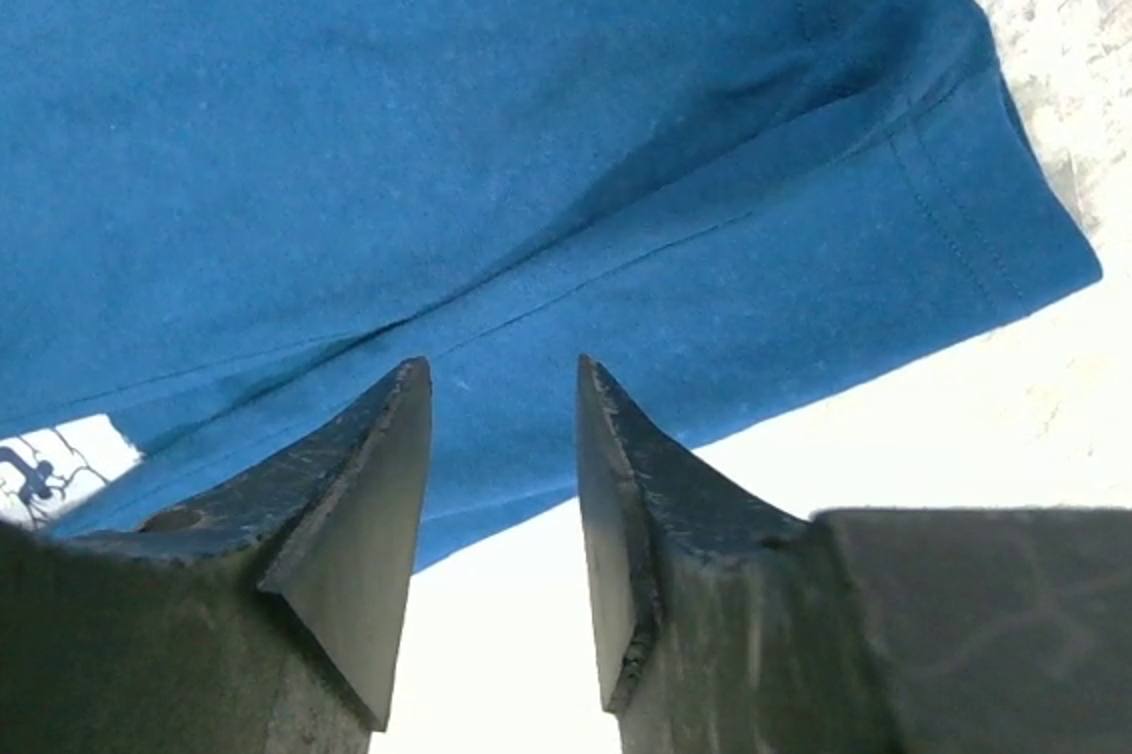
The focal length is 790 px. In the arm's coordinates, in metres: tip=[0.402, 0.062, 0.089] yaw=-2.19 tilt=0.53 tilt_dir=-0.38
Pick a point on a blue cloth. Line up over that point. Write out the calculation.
Blue cloth: pixel (487, 93)
Going straight down, the gripper lands at: (539, 280)
Gap right in the image ≈ -0.016 m
Gap up in the image ≈ 0.044 m
Image right, in the arm's axes = (cos(yaw), sin(yaw)) = (cos(-2.19), sin(-2.19)) = (-0.580, -0.814)
Image up, in the arm's axes = (-sin(yaw), cos(yaw)) = (0.814, -0.580)
Move = gap right * image right + gap up * image up = -0.016 * (-0.580, -0.814) + 0.044 * (0.814, -0.580) = (0.045, -0.012) m
Target = tip + move = (0.402, 0.062) + (0.045, -0.012) = (0.447, 0.050) m
Distance to move = sqrt(0.045^2 + (-0.012)^2) = 0.047 m
Lined up before moving (within 0.02 m)? 0.047 >= 0.02, so no
